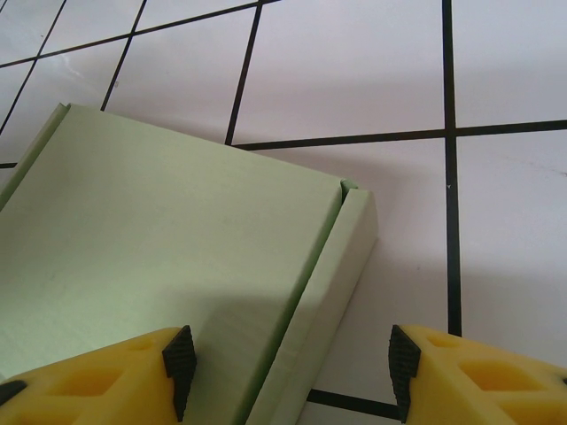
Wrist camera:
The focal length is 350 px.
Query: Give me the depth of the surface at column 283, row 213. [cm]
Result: About 10.5 cm
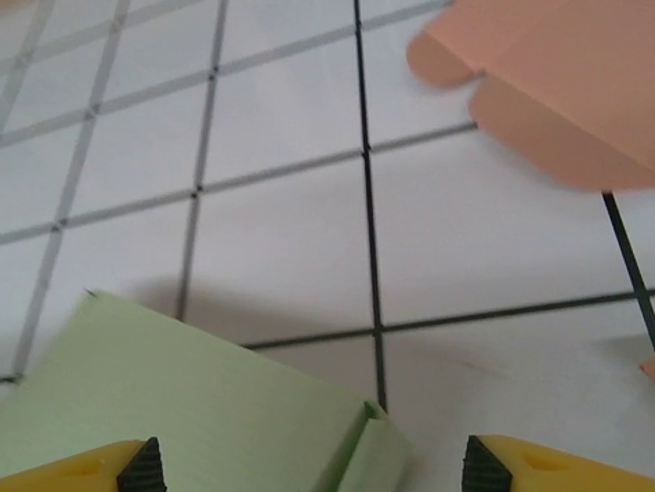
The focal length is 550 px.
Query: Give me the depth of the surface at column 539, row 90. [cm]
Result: About 25.9 cm
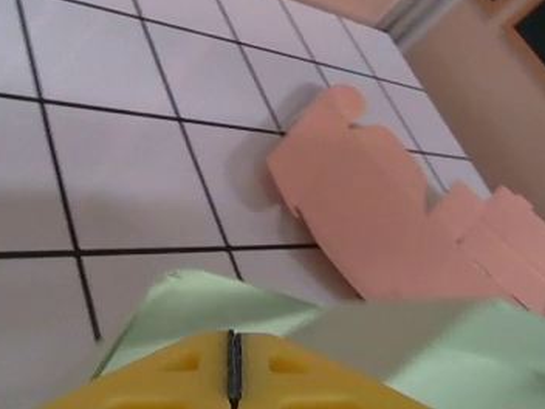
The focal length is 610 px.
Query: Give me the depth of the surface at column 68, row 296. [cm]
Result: About 28.8 cm
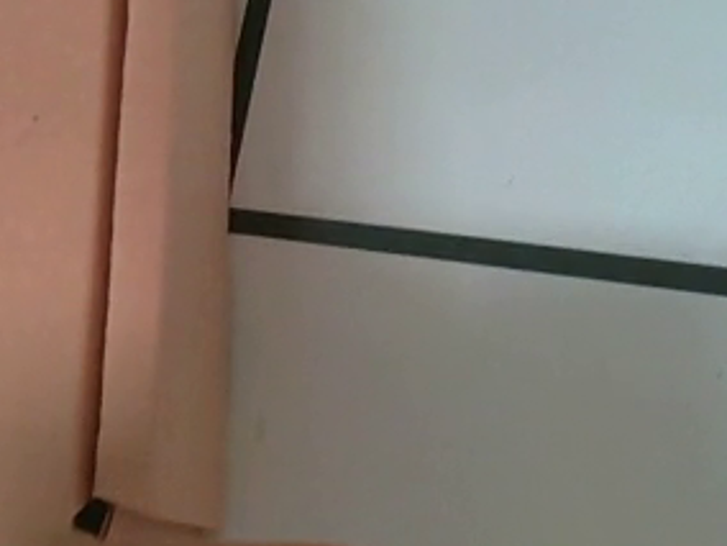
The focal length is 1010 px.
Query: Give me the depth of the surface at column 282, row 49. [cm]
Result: About 15.7 cm
